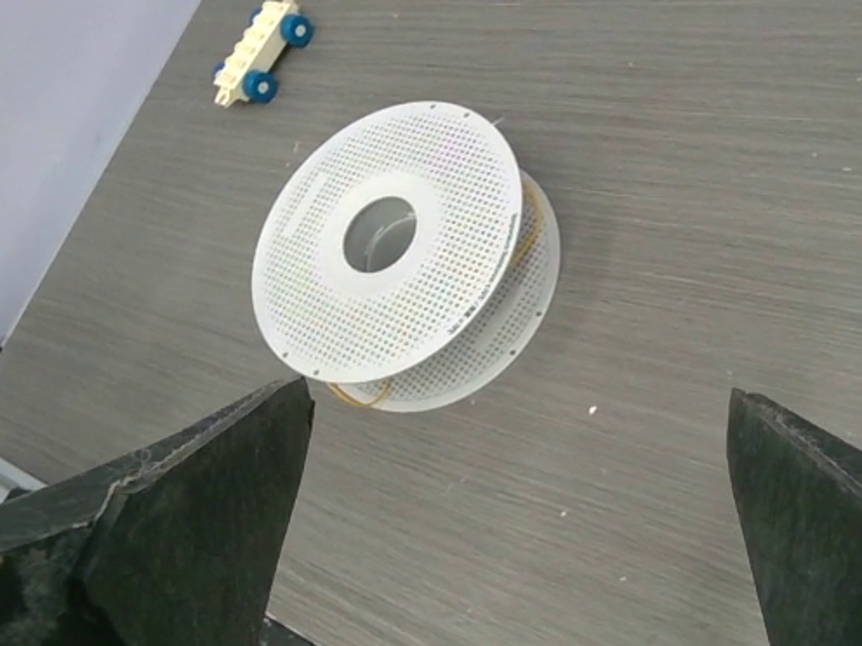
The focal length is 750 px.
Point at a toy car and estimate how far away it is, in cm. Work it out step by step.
Position in the image: (282, 26)
Edges: (228, 105), (298, 3)
Size in pixels = √((298 − 228)² + (105 − 3)²) = 124 px
True size ≈ 11.6 cm
Distance = focal length × true size ÷ size in pixels = 750 × 11.6 ÷ 124 = 70.2 cm
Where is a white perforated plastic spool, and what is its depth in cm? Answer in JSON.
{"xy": [430, 386], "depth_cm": 49.6}
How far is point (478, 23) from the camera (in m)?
0.610
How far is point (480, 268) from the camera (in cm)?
43.3
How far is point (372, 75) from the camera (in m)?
0.639
